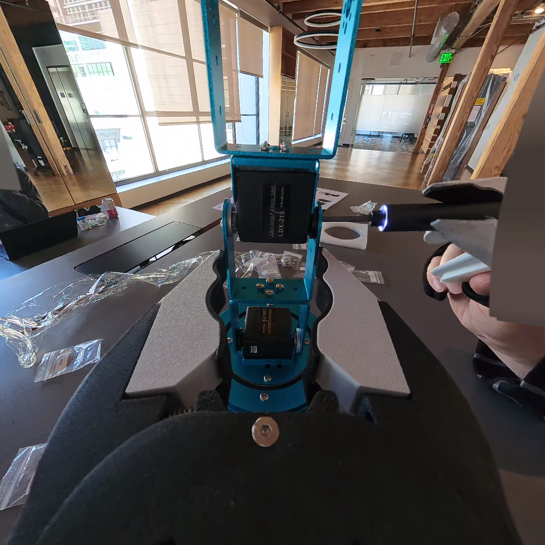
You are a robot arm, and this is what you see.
the spot at pixel (534,427) distance from viewpoint (millimeters):
225
camera-nearest of the spot at pixel (45,446) and the spot at pixel (347,448):
spot at pixel (347,448)
the spot at pixel (92,39) depth (from camera) (millimeters):
2674
measured depth of the spot at pixel (269,382) (millimeters):
178
the spot at pixel (15,131) distance to camera (millimeters):
1901
